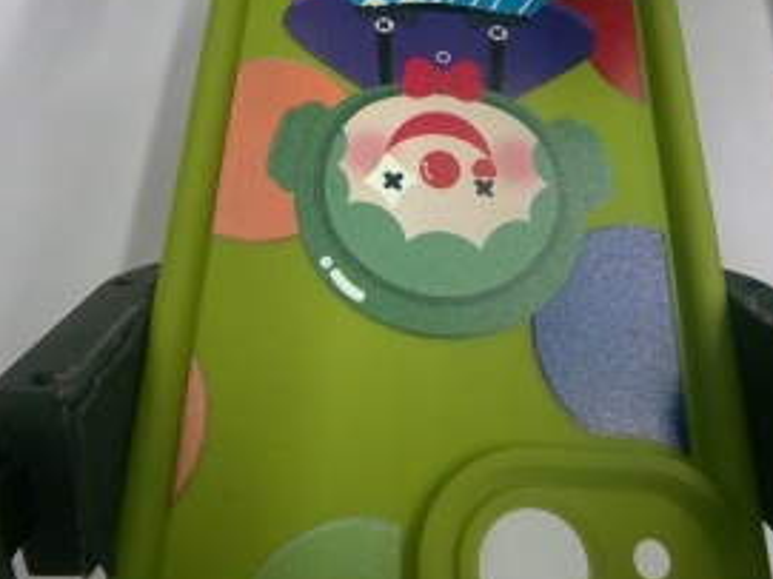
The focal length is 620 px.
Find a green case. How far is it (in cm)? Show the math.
Position in the image: (440, 417)
Edges: (166, 256), (717, 256)
Apparent span = 717 - 166 = 551 px
Physical span ≈ 6.8 cm
Distance = focal length × physical span / apparent span = 620 × 6.8 / 551 = 7.7 cm
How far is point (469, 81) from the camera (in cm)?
8.6
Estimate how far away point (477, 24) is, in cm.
9.0
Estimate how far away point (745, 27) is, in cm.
20.3
